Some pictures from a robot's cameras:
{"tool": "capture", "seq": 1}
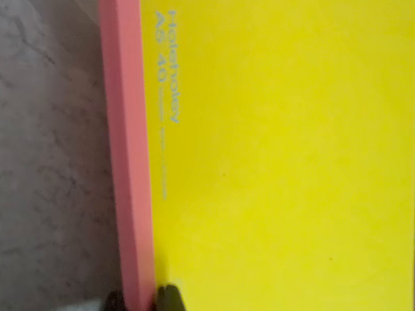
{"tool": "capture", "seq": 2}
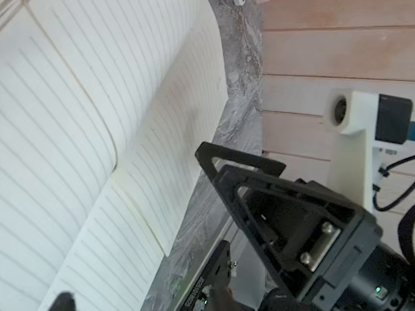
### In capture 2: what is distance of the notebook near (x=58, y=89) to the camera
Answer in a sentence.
I'd say 6.3 inches.

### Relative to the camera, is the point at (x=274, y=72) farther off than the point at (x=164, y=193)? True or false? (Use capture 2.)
True

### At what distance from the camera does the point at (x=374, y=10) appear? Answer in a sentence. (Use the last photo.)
The point at (x=374, y=10) sits about 20.8 inches away.

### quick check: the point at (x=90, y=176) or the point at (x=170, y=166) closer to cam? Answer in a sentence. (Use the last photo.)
The point at (x=90, y=176) sits closer.

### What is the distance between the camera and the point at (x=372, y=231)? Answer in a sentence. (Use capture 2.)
I'd estimate 9.3 inches.

